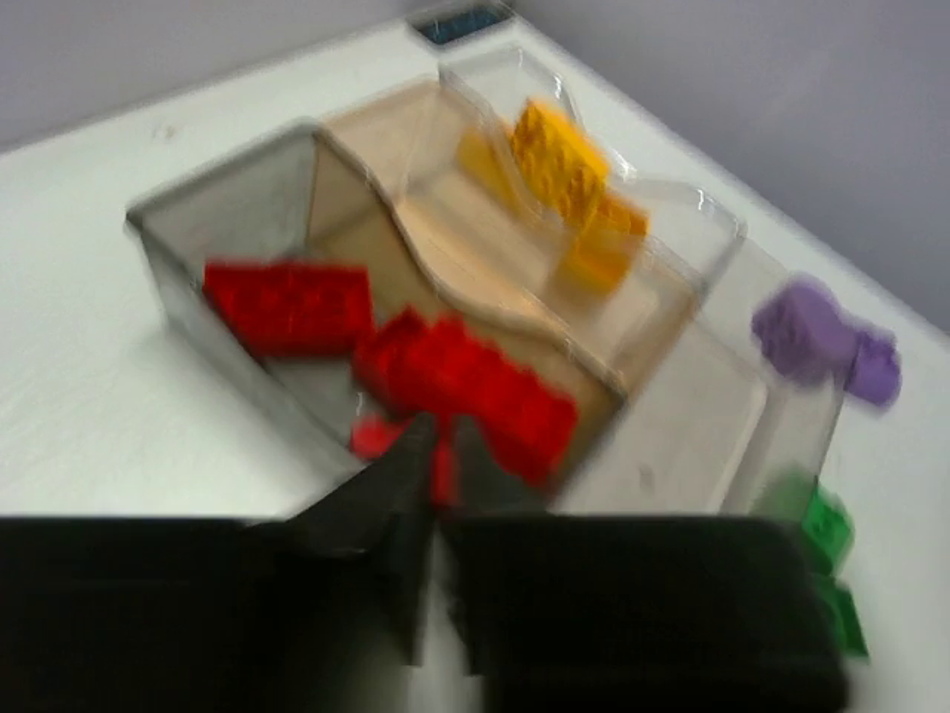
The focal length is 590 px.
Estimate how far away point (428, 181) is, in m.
0.324
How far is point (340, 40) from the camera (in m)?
0.376
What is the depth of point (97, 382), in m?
0.211
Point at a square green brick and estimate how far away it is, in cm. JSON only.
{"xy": [852, 632], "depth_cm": 25.1}
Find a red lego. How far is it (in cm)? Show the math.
Pixel: (285, 308)
Opposite edges: (288, 262), (288, 357)
Size in pixels = 357 − 262 = 95 px
Physical size ≈ 3.7 cm
Depth = focal length × physical size ÷ size in pixels = 590 × 3.7 ÷ 95 = 23.0 cm
